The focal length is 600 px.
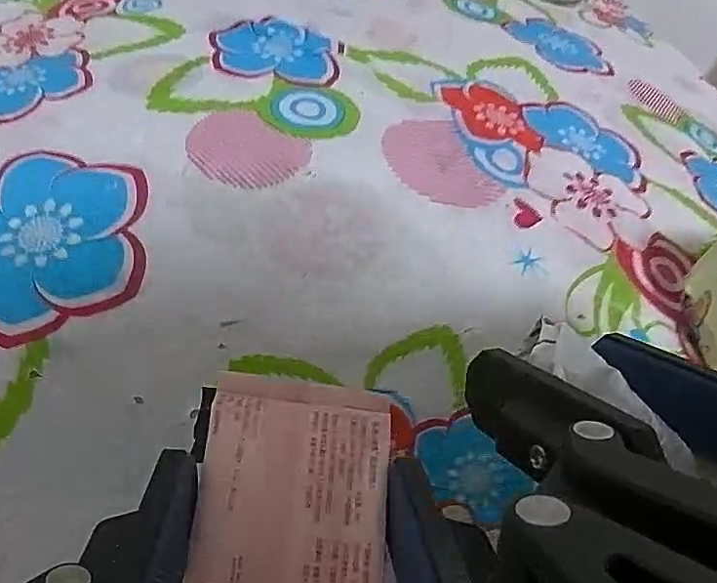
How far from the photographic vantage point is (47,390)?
157 mm

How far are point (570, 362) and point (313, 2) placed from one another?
32.6 centimetres

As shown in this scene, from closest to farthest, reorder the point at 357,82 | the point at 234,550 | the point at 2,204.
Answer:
the point at 234,550
the point at 2,204
the point at 357,82

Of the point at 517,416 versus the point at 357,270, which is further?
the point at 357,270

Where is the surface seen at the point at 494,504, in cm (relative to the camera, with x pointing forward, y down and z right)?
(16.2, 6.0, 4.0)

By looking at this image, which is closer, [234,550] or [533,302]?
[234,550]

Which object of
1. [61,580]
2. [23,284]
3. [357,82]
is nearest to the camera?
[61,580]

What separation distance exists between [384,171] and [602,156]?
0.134 meters

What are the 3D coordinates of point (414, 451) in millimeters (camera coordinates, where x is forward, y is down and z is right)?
(169, 46, 17)

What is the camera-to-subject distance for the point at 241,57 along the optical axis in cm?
30.1

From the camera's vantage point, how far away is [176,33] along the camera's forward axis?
311 millimetres

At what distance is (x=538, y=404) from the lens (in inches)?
4.42

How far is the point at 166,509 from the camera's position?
0.294 feet

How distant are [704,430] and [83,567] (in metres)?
0.125

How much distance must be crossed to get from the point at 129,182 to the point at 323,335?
101 mm

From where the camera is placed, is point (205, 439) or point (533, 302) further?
point (533, 302)

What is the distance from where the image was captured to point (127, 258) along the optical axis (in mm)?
196

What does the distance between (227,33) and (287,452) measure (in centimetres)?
27.6

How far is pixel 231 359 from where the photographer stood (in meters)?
0.177

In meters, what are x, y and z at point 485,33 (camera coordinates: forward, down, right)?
(0.386, -0.178, 0.092)

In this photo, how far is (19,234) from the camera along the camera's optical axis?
19.3 cm

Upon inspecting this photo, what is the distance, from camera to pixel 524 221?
249 mm

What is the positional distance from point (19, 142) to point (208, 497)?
0.648ft
